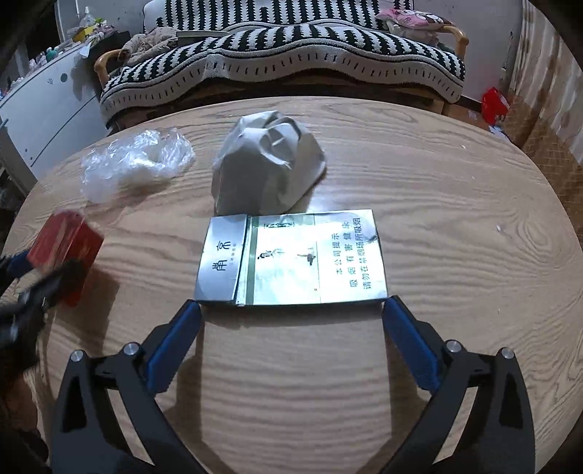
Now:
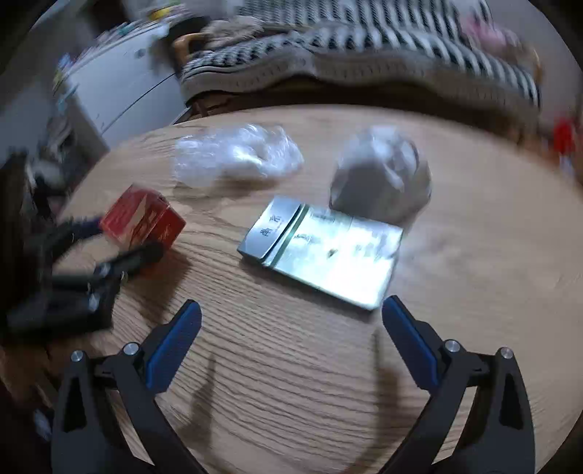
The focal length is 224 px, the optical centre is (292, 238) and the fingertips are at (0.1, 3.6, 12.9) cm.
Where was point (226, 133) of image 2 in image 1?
[122, 142]
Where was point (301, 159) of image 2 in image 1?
[192, 155]
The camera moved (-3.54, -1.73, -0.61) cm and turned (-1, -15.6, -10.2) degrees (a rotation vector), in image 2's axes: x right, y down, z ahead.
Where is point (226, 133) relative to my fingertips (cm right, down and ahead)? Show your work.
Same point in image 1: (122, 142)
Lens distortion: too large to triangulate
Depth ≈ 21.2 cm
Right of the camera ≈ -7.1 cm
Down from the camera ≈ -11.2 cm
From the fingertips = (right, down, depth) − fingertips = (-7.1, -11.2, 21.2) − (0.1, 3.6, 12.9) = (-7.2, -14.8, 8.3) cm
Would the fingertips close on that exact spot? no
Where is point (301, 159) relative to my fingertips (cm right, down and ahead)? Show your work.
Same point in image 1: (192, 155)
Lens distortion: too large to triangulate
Depth ≈ 22.0 cm
Right of the camera ≈ 0.8 cm
Down from the camera ≈ -8.2 cm
From the fingertips = (right, down, depth) − fingertips = (0.8, -8.2, 22.0) − (0.1, 3.6, 12.9) = (0.7, -11.8, 9.1) cm
Would the fingertips close on that exact spot? no
